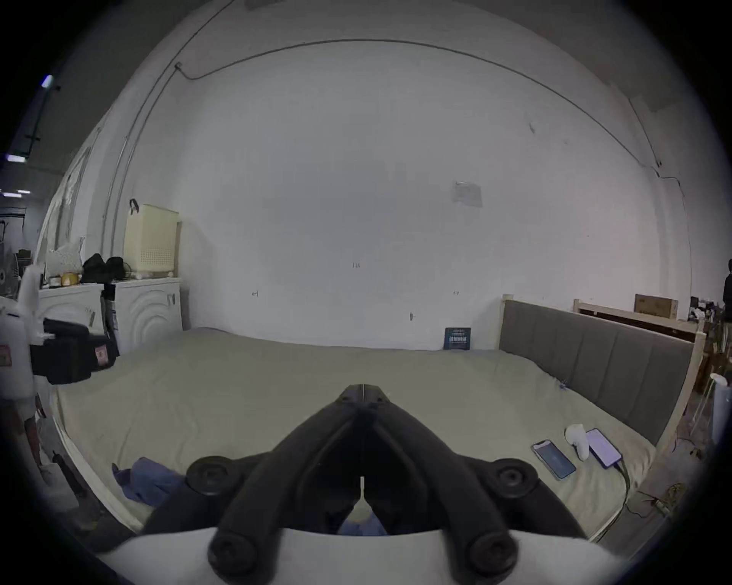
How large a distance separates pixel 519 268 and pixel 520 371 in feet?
2.569

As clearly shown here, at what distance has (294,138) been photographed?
1.170m

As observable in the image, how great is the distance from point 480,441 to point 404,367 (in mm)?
518

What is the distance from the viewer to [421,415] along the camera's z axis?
22.19 inches

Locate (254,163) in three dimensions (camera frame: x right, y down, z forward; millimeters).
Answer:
(-767, -886, 1186)

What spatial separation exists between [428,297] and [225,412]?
1.138 meters

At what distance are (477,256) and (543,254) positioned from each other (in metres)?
0.588

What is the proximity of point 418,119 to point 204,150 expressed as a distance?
1.669 metres

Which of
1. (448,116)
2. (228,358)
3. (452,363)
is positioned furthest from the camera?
(448,116)

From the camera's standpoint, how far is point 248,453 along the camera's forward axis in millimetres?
353

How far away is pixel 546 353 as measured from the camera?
720 mm

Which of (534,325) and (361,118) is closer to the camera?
(534,325)

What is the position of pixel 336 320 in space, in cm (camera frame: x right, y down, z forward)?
(-17.7, 16.2, 126.0)

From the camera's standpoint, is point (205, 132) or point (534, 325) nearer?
point (534, 325)

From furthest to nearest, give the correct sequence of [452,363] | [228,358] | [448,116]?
[448,116] > [452,363] > [228,358]

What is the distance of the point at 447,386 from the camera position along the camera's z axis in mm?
741

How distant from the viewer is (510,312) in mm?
1093

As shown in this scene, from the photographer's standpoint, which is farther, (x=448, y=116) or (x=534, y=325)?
(x=448, y=116)

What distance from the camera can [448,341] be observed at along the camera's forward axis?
125.6 cm

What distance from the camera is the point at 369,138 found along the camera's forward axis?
117.0cm

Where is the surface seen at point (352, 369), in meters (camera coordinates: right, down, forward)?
(-0.060, 0.329, 0.892)

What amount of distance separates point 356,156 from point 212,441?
1.503 meters

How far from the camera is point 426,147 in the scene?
117.2 cm
